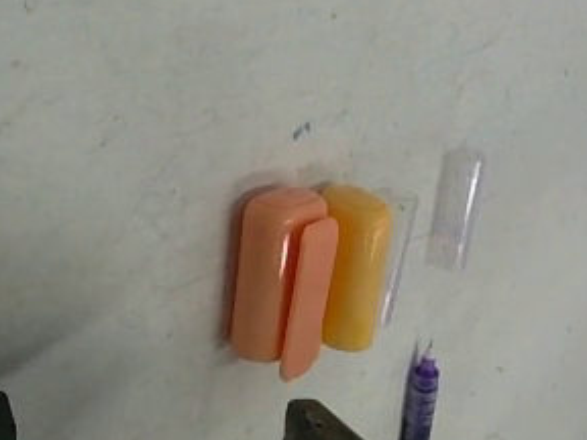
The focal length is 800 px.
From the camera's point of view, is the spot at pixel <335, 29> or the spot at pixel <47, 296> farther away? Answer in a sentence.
Between the spot at pixel <47, 296> and the spot at pixel <335, 29>, the greater distance from the camera belongs to the spot at pixel <335, 29>.
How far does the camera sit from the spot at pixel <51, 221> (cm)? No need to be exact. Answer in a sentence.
The range from the camera to the spot at pixel <51, 221> is 14cm.
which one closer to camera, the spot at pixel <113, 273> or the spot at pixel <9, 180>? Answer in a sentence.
From the camera's viewpoint, the closer of the spot at pixel <113, 273> and the spot at pixel <9, 180> is the spot at pixel <9, 180>.
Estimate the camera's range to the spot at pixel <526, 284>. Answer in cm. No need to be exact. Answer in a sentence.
The image puts the spot at pixel <526, 284> at a depth of 38cm.
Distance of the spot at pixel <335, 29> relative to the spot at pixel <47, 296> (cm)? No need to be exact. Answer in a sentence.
From the spot at pixel <47, 296> to the spot at pixel <335, 29> it is 10cm.
